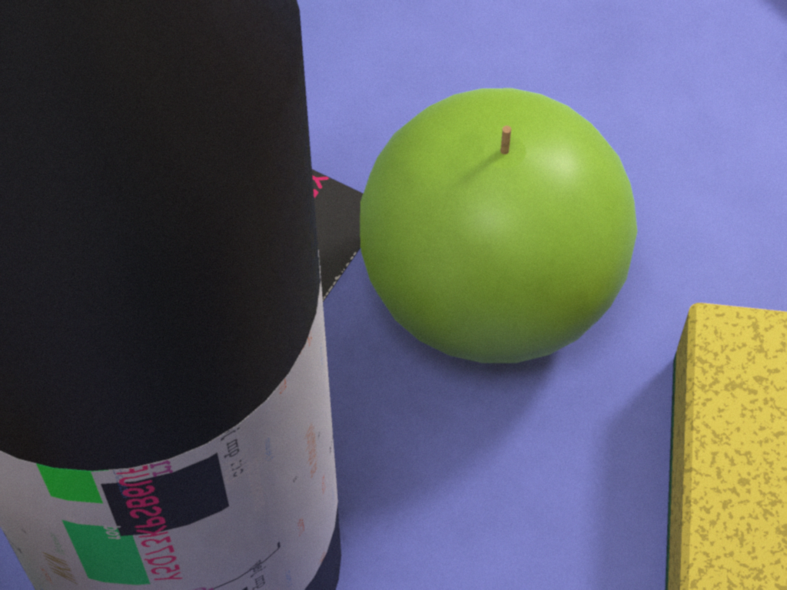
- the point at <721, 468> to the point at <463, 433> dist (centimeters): 8.3
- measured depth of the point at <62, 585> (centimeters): 38.2
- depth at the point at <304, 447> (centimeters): 36.1
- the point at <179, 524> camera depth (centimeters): 34.3
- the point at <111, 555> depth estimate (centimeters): 35.3
